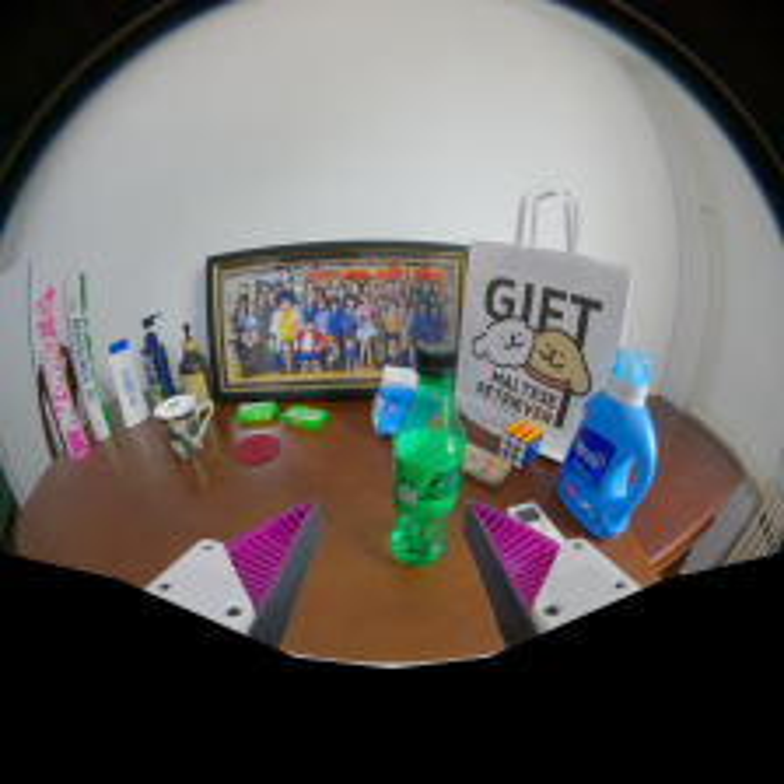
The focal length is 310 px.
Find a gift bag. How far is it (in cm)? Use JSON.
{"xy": [544, 344], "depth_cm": 45.4}
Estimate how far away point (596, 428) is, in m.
0.33
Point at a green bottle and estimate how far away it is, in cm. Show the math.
Position in the image: (425, 481)
Edges: (393, 453), (463, 456)
Apparent span = sqrt((463 - 393)^2 + (456 - 453)^2) = 70 px
Real span: about 5.9 cm
Distance from the camera = focal length * real span / apparent span = 310 * 5.9 / 70 = 26.1 cm
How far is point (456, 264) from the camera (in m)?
0.64
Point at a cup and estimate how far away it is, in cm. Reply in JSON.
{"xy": [187, 425], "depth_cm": 44.4}
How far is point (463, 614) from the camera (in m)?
0.25
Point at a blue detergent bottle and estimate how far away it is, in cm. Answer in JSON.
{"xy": [614, 456], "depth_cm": 29.8}
